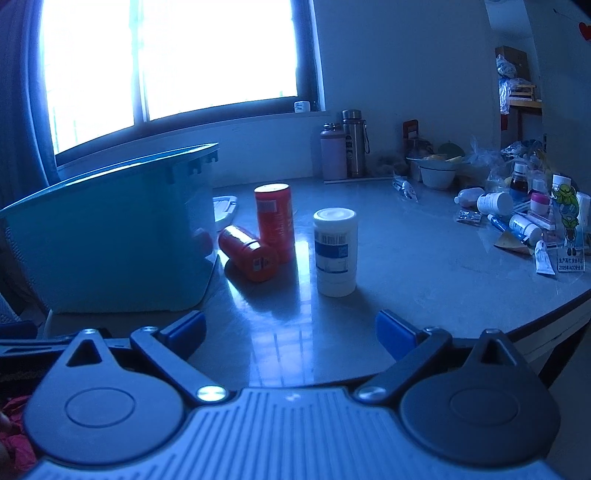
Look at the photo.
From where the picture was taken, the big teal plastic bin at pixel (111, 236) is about 24.1 cm away.
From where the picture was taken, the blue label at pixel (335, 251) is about 28.4 cm away.
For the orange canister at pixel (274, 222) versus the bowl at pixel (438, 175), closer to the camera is the orange canister.
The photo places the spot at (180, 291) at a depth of 28.7 cm.
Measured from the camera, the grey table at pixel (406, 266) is 35.2 cm away.
